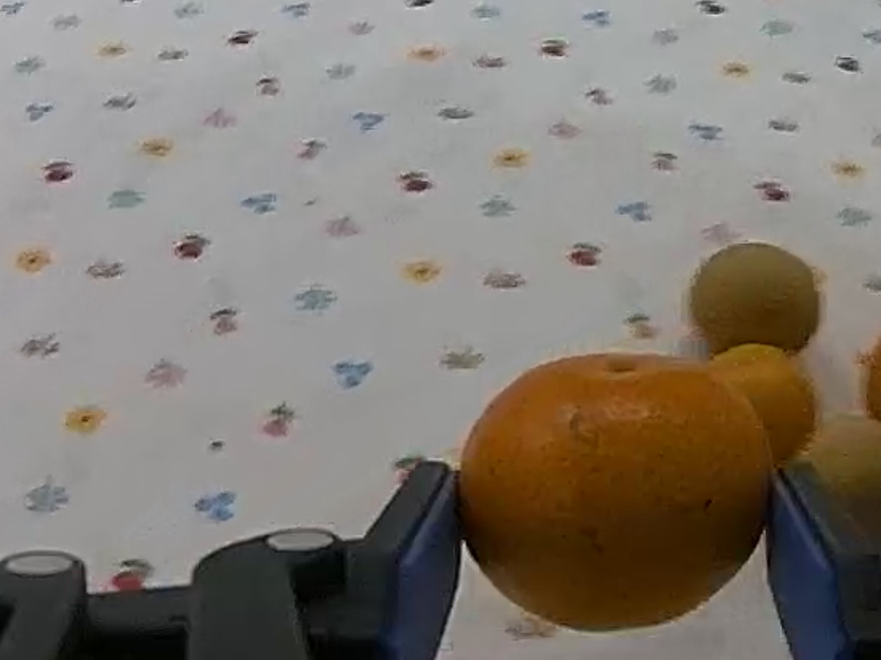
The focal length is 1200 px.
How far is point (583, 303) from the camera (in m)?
0.264
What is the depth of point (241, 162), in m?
0.286
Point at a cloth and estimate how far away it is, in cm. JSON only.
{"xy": [183, 154], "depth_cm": 28.6}
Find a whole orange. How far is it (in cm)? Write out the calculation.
Location: (611, 479)
Opposite edges: (615, 354), (615, 628)
Size in pixels = 628 − 354 = 274 px
Actual size ≈ 3.5 cm
Depth = focal length × actual size / size in pixels = 1200 × 3.5 / 274 = 15.3 cm
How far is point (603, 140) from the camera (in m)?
0.313
